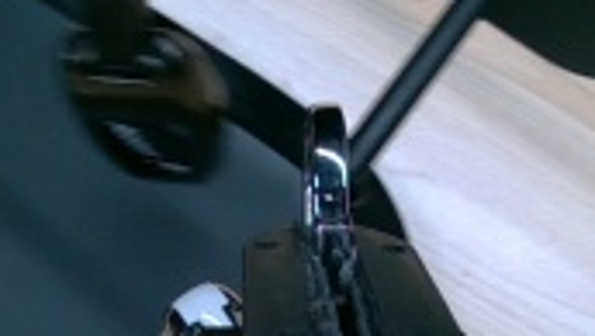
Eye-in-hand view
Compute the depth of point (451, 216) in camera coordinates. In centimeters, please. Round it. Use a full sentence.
In camera coordinates, point (451, 216) has a depth of 30 cm.
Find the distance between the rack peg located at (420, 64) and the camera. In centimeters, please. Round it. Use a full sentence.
From the viewpoint of this photo, the rack peg located at (420, 64) is 11 cm away.
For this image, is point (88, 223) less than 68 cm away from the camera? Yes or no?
Yes
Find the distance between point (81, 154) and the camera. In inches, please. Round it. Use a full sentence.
From the viewpoint of this photo, point (81, 154) is 12 in away.
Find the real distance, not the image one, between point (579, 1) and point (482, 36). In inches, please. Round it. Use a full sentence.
In the real scene, point (579, 1) and point (482, 36) are separated by 9 in, point to point.
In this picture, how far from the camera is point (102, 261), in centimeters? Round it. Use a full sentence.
Point (102, 261) lies at roughly 28 cm from the camera.
